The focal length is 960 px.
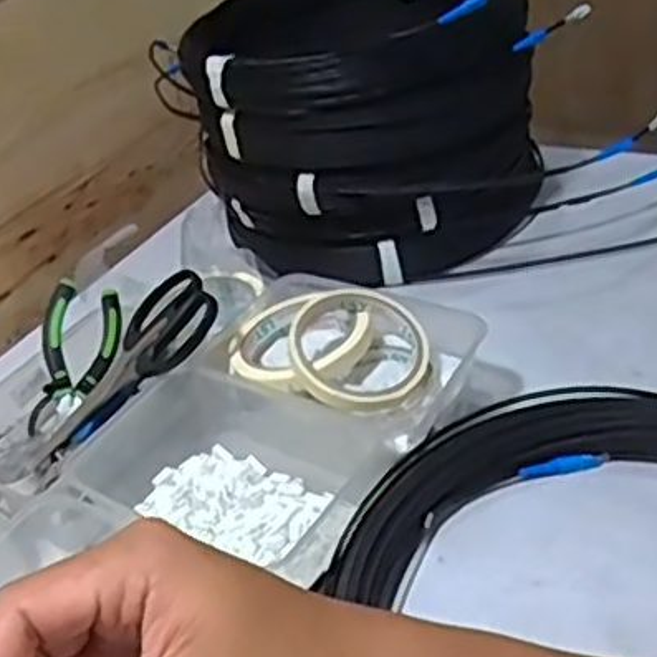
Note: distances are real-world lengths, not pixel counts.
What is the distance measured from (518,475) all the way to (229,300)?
28.1 centimetres

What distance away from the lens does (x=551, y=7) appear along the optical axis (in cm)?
147.0

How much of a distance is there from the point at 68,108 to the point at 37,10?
10.0 centimetres

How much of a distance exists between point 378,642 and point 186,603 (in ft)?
0.205

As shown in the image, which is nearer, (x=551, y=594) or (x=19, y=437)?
(x=551, y=594)

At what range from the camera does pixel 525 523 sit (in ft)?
1.871

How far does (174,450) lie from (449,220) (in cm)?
28.5

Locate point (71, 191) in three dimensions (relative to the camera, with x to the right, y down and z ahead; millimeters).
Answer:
(-274, -146, 1017)

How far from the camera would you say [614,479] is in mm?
582

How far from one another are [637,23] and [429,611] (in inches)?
43.12

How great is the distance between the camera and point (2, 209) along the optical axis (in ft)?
3.113

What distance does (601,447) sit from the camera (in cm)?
59.0

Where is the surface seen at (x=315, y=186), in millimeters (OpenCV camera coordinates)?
(-10, -109, 736)

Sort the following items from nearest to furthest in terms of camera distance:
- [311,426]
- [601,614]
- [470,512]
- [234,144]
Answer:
1. [601,614]
2. [470,512]
3. [311,426]
4. [234,144]

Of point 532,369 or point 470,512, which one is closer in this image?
point 470,512

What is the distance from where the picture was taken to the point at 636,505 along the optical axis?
22.27 inches

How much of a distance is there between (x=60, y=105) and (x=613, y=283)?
1.936 ft

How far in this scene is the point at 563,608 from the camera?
523mm

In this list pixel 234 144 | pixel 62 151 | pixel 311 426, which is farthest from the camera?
pixel 62 151

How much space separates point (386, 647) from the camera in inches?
11.77

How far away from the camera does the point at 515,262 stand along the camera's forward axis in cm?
78.2

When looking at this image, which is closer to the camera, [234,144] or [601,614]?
[601,614]

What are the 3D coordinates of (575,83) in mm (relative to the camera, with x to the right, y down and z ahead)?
(378, -376, 1492)
